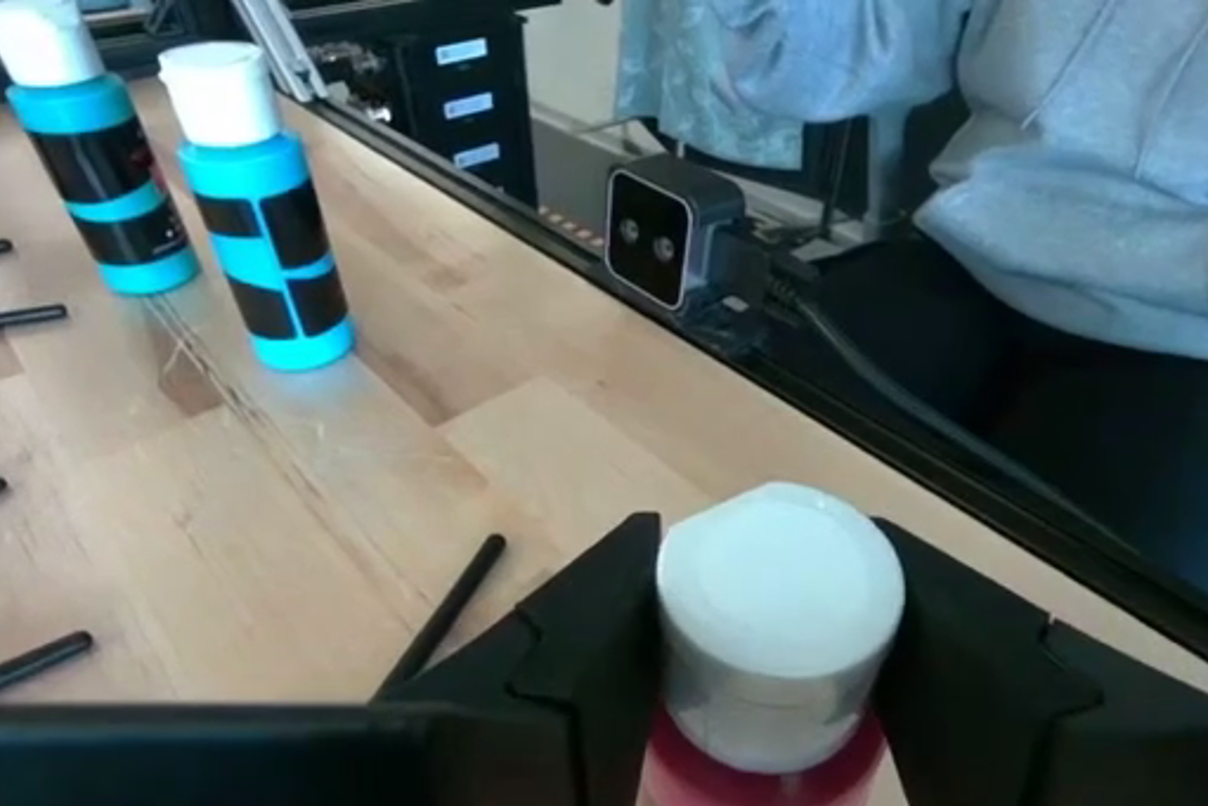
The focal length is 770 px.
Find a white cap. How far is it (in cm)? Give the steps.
Location: (216, 72)
Opposite edges: (173, 105), (270, 83)
Apparent size = sqrt((270 - 173)^2 + (105 - 83)^2) = 99 px
True size ≈ 2.7 cm
Depth = focal length * true size / apparent size = 770 * 2.7 / 99 = 21.0 cm
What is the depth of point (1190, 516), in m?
0.45
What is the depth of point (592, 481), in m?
0.23
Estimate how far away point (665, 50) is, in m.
2.28
